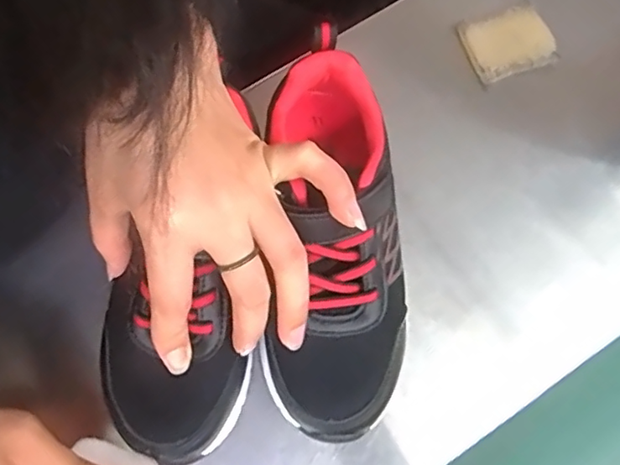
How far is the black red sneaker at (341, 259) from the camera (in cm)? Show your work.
Opposite edges: (333, 25), (320, 441)
Physical size across the line of sight ≈ 21.1 cm
Size in pixels = sqrt((333 - 320)^2 + (441 - 25)^2) = 416 px
Focal length ≈ 570 px
Depth = focal length * physical size / size in pixels = 570 * 21.1 / 416 = 28.9 cm
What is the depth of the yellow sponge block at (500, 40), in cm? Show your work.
Opposite edges: (467, 56), (549, 28)
Physical size across the line of sight ≈ 5.7 cm
Size in pixels = sqrt((549 - 467)^2 + (56 - 28)^2) = 87 px
Depth = focal length * physical size / size in pixels = 570 * 5.7 / 87 = 37.3 cm
